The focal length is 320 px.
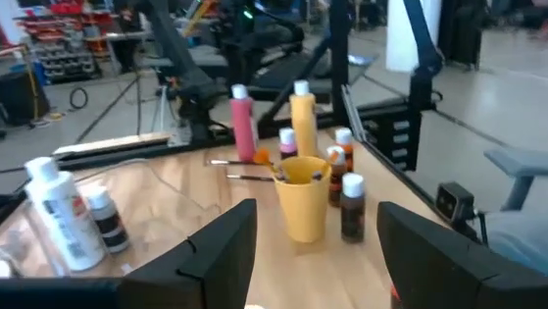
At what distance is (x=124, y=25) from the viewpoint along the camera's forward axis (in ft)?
14.887

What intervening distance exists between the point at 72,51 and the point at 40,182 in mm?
4928

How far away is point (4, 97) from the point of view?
3293 mm

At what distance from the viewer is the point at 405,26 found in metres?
3.674

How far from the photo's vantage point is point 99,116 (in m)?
3.549

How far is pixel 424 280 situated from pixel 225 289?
0.156 ft

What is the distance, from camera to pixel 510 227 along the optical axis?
55.0 cm

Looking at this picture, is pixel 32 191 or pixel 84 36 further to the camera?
pixel 84 36

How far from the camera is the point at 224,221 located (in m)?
0.087

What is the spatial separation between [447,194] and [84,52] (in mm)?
5155

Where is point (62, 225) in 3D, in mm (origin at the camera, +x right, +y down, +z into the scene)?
(-283, 95, 434)

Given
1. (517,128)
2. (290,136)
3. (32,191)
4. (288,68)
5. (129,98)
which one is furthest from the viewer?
(129,98)

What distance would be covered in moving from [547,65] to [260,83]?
4.688m

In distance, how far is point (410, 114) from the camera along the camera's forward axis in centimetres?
89.8

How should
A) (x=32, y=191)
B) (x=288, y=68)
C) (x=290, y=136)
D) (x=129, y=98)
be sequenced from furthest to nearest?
(x=129, y=98) > (x=288, y=68) > (x=290, y=136) > (x=32, y=191)

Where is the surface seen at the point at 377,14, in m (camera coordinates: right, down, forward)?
(1.636, -2.203, 4.921)

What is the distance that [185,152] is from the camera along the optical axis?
2.656 ft

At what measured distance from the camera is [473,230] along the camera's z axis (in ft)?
1.473

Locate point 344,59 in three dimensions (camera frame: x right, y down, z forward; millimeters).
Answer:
(179, -240, 796)

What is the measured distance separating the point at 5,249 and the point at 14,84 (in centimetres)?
363.7

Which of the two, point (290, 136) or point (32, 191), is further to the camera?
point (290, 136)

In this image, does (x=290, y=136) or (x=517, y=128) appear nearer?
(x=290, y=136)

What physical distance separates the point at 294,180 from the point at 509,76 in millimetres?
4408
